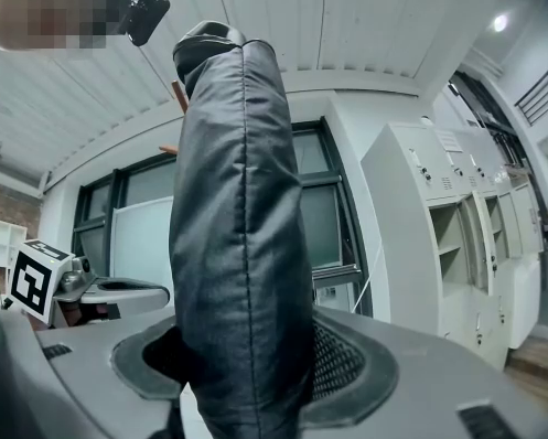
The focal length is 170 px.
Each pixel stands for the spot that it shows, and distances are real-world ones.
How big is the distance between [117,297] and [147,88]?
6.522 feet

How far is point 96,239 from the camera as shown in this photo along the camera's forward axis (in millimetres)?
1507

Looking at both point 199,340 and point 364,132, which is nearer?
point 199,340

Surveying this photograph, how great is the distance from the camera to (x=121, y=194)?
1664 millimetres

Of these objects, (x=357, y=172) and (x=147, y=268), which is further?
(x=147, y=268)

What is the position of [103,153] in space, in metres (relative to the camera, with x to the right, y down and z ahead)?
(-2.121, -0.863, 1.388)

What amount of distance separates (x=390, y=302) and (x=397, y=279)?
18.4 centimetres

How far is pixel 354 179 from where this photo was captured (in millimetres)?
1289

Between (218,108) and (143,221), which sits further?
(143,221)

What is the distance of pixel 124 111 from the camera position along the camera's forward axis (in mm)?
1218

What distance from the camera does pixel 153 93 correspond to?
1178mm

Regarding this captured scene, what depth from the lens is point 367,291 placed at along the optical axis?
4.001 feet

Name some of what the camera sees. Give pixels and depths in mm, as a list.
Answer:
- umbrella [238, 252]: 66 mm

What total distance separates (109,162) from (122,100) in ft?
2.801

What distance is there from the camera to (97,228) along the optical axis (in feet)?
4.944

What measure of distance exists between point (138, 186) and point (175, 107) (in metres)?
1.122

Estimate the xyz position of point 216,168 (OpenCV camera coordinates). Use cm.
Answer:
(-2.6, -2.4, 7.3)

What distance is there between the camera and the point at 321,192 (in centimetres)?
152.9
